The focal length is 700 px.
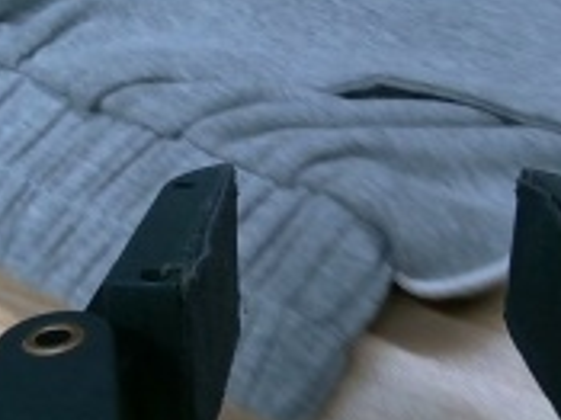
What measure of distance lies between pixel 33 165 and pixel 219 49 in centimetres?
5.1

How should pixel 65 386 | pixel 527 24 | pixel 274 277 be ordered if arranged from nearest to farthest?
pixel 65 386 < pixel 274 277 < pixel 527 24

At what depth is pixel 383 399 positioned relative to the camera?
0.128m

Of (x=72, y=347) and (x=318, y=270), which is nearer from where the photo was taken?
(x=72, y=347)

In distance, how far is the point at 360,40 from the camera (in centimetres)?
17.2

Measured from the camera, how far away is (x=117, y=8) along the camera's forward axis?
18.2 centimetres

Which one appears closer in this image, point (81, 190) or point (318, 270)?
point (318, 270)

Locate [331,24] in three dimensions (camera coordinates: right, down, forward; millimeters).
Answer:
(13, -47, 175)

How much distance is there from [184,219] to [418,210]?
0.056 m

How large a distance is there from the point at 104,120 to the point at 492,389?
0.330 ft

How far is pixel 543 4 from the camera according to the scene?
175 millimetres

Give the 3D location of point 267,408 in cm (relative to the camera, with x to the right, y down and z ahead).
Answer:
(-0.2, 3.2, 11.4)

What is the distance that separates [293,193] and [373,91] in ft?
0.133

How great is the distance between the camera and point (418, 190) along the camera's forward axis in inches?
5.23

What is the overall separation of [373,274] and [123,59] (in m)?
0.086

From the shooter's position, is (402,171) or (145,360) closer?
(145,360)

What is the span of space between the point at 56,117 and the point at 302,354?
0.288 ft

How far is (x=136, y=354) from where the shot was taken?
7.6cm

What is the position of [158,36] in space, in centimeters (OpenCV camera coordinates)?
(-3.0, -4.3, 17.5)

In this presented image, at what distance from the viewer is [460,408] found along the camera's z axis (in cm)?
12.5

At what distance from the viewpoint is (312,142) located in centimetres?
14.2

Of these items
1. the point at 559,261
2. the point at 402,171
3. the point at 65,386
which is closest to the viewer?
the point at 65,386

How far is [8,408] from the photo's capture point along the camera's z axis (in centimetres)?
6.2
